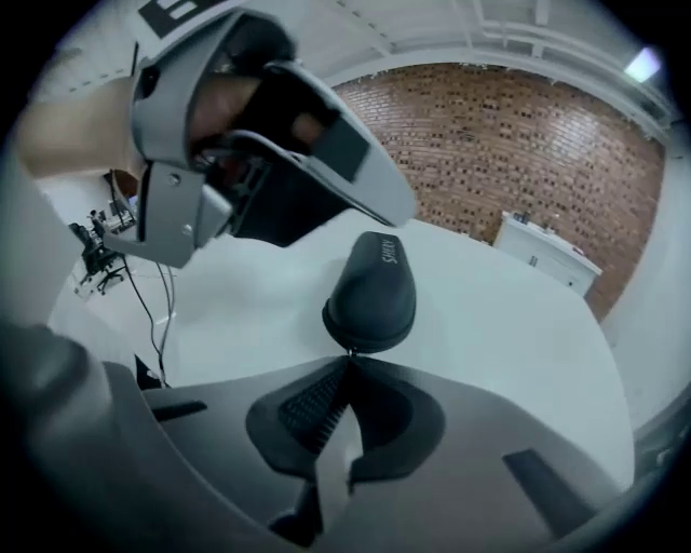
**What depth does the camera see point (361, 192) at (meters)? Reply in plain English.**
Along the camera's viewing axis, point (361, 192) is 0.11 meters out.

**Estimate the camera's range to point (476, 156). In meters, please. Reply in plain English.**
Along the camera's viewing axis, point (476, 156) is 1.24 meters out.

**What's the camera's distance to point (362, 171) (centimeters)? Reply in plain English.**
The range from the camera to point (362, 171) is 10 centimeters.

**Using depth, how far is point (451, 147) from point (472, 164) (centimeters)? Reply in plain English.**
The estimated distance from point (472, 164) to point (451, 147) is 31 centimeters.

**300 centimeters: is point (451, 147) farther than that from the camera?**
No

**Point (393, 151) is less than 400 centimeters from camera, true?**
Yes

